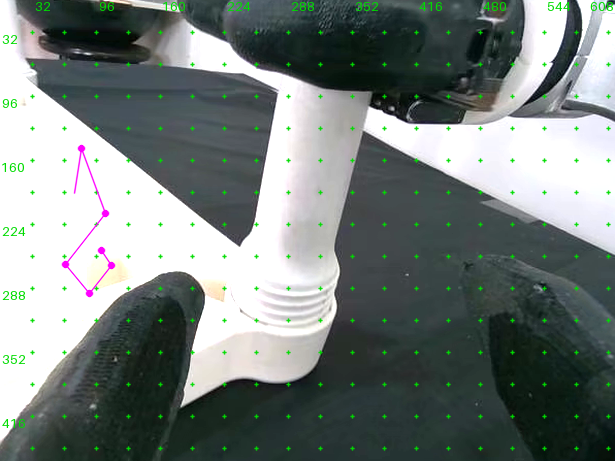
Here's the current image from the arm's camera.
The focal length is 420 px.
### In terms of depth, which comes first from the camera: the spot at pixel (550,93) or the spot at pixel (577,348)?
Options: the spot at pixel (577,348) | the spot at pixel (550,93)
the spot at pixel (577,348)

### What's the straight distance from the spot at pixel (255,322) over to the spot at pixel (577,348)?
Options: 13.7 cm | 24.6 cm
13.7 cm

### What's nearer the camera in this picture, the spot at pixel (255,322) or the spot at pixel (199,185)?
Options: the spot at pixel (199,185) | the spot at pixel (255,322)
the spot at pixel (255,322)

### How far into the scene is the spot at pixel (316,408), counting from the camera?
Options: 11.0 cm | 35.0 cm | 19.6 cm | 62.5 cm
19.6 cm

